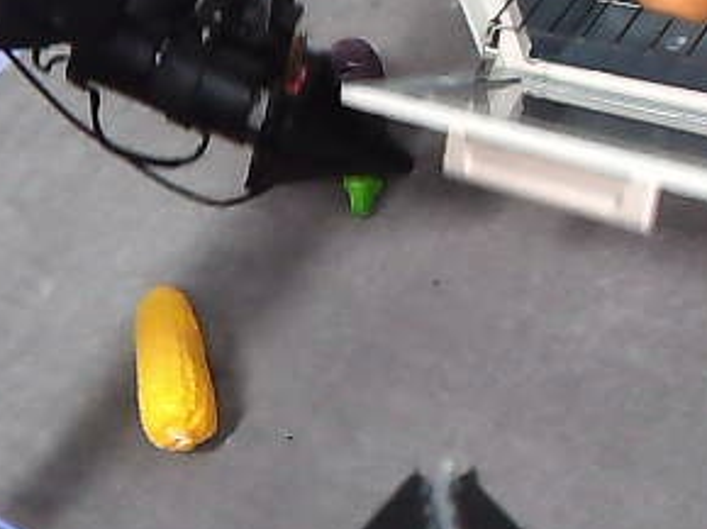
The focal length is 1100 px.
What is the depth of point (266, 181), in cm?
70.4
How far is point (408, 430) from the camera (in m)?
0.646
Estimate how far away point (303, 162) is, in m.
0.701
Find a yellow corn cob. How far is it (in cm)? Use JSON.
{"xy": [176, 405], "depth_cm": 66.2}
